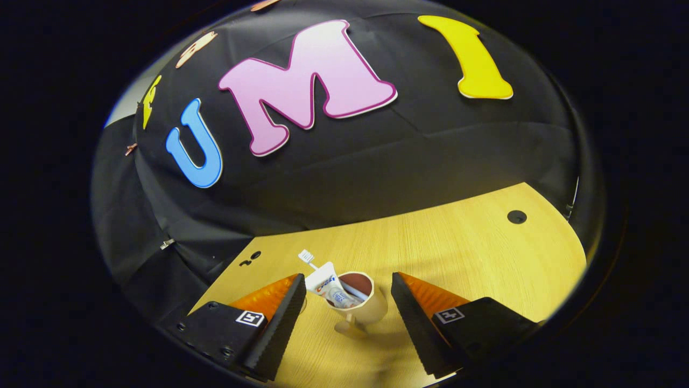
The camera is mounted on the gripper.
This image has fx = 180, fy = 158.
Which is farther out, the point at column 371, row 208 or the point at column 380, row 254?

point at column 371, row 208

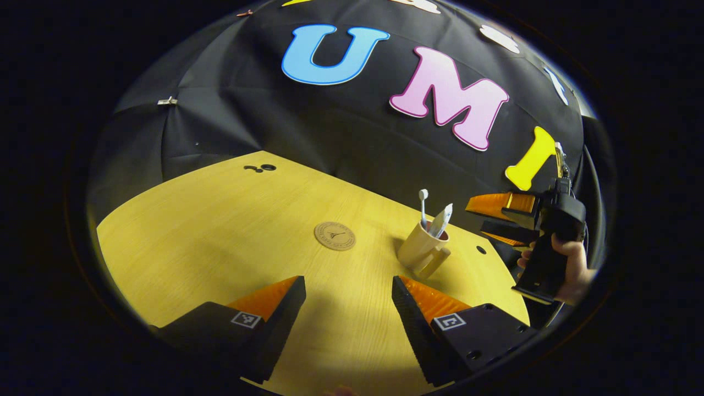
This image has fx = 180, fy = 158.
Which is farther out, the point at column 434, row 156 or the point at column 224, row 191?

point at column 434, row 156

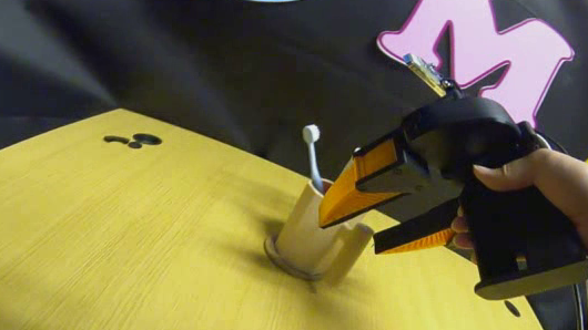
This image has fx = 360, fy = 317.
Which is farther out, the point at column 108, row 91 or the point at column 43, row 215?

point at column 108, row 91

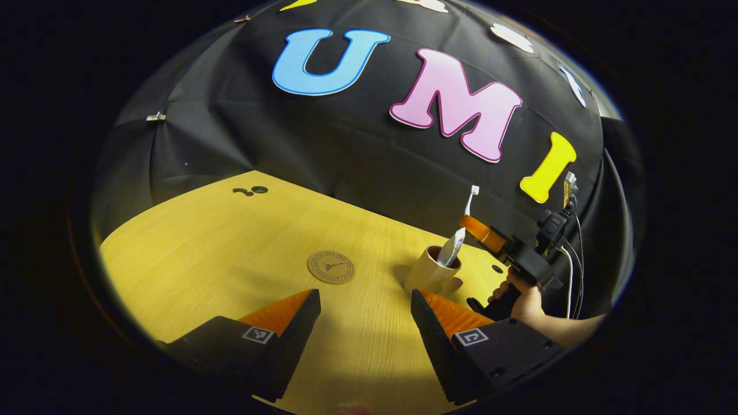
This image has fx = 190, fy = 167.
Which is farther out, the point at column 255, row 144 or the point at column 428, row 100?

point at column 255, row 144

